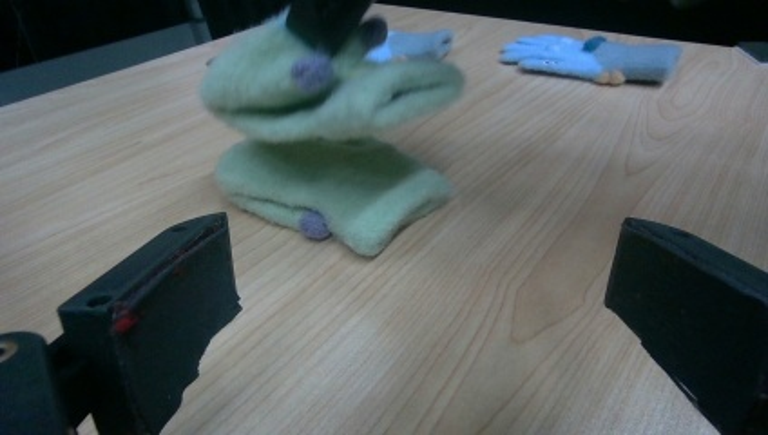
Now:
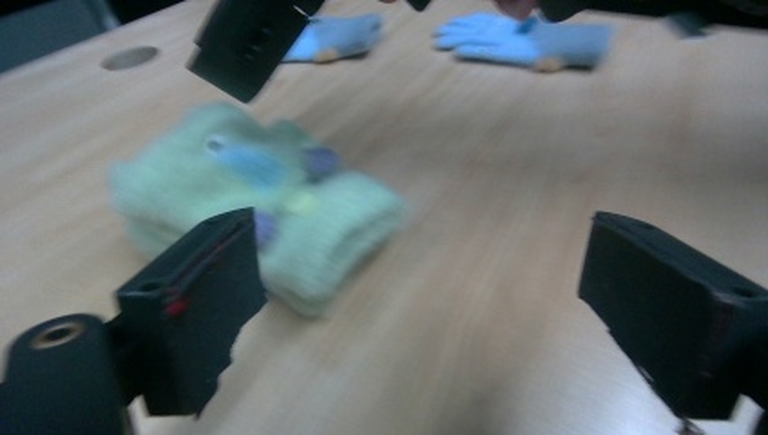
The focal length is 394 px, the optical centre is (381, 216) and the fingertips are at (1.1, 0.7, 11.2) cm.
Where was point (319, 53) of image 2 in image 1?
[393, 60]
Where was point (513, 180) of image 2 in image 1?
[567, 170]
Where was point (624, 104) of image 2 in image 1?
[689, 115]
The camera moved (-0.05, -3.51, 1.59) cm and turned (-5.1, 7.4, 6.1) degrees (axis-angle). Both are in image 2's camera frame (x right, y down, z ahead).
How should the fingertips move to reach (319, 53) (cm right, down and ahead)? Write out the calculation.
Same point in image 1: (393, 60)
Lens distortion: small
Without the rotation = (393, 60) rotated by (5.1, -7.4, -6.1) degrees = (322, 19)
Disparity in y = 19 - 53 = -34 px
Pixels from centre = 19 - 216 = -197 px
Depth = (focal length × move down - pixels from centre × move ahead) / disparity = (394 × (-3.51) - (-197) × 1.59) / (-34) = (-1382.94 - (-313.23)) / (-34) = -1069.71 / (-34) = 31.5 cm
Right of the camera ≈ -5.0 cm
Down from the camera ≈ -13.2 cm
From the fingertips = (right, down, depth) - fingertips = (-5.0, -13.2, 31.5) - (1.1, 0.7, 11.2) = (-6.1, -13.9, 20.3) cm
Between the fingers? no
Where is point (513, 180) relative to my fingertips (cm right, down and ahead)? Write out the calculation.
Same point in image 1: (567, 170)
Lens distortion: small
Without the rotation = (567, 170) rotated by (5.1, -7.4, -6.1) degrees = (503, 121)
Disparity in y = 121 - 180 = -59 px
Pixels from centre = 121 - 216 = -95 px
Depth = (focal length × move down - pixels from centre × move ahead) / disparity = (394 × (-3.51) - (-95) × 1.59) / (-59) = (-1382.94 - (-151.05)) / (-59) = -1231.89 / (-59) = 20.9 cm
Right of the camera = (x - centre x) × depth / focal length = (513 - 381) × 20.9 / 394 = 7.0 cm
Down from the camera = (y - centre y) × depth / focal length = (180 - 216) × 20.9 / 394 = -1.9 cm
From the fingertips = (right, down, depth) - fingertips = (7.0, -1.9, 20.9) - (1.1, 0.7, 11.2) = (5.9, -2.6, 9.7) cm
Between the fingers? no
